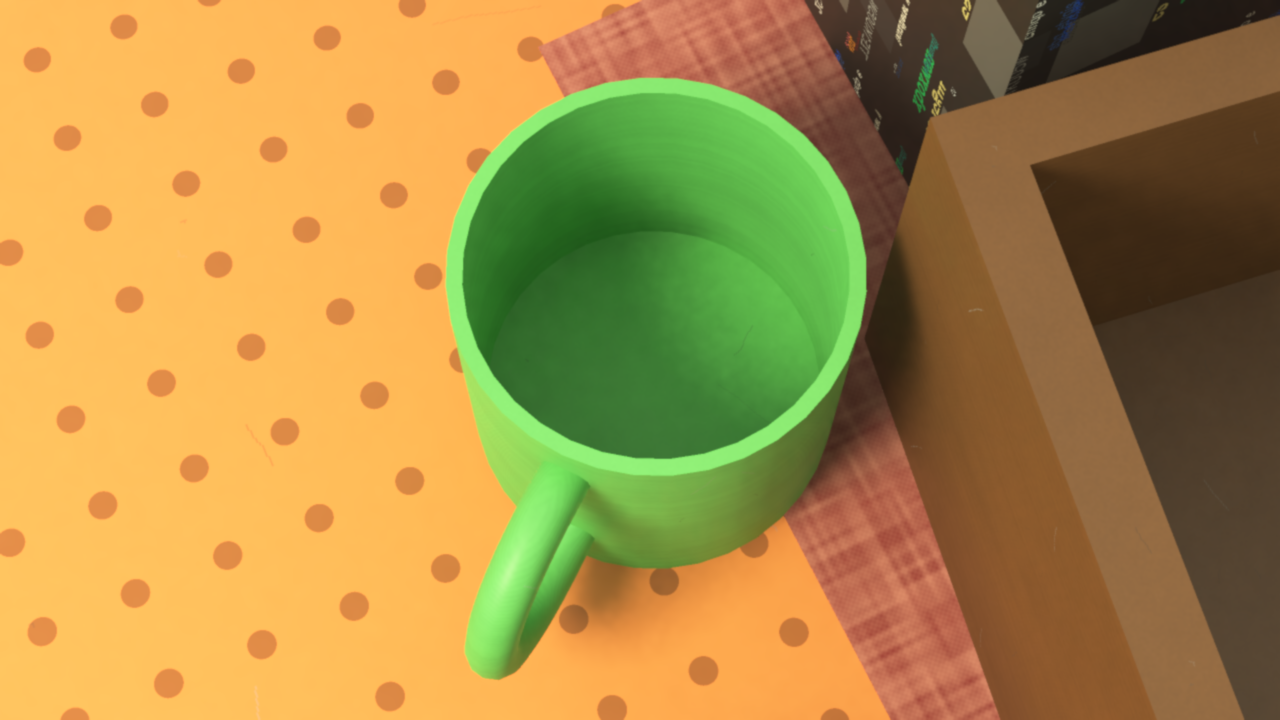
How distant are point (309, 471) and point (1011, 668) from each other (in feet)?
0.494

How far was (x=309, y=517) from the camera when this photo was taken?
19.41 inches

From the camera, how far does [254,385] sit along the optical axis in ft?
1.645

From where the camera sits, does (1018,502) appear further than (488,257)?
No

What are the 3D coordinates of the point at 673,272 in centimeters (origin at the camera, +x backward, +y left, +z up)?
(-50.4, -0.7, 1.9)

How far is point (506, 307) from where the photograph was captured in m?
0.497

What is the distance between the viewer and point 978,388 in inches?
16.24

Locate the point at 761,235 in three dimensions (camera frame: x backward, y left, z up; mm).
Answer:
(-486, -25, 25)

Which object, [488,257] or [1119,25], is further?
[488,257]

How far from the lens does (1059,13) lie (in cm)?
40.1

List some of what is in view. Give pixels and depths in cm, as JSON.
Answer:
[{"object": "mug", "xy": [646, 336], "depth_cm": 50.0}]

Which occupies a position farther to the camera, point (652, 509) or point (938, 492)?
point (938, 492)

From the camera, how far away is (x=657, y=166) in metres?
0.471

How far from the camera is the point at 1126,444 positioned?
1.224 feet

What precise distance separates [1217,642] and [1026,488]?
0.104 meters

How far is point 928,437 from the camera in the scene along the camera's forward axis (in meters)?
0.468

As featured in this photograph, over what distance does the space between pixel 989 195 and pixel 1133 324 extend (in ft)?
0.418
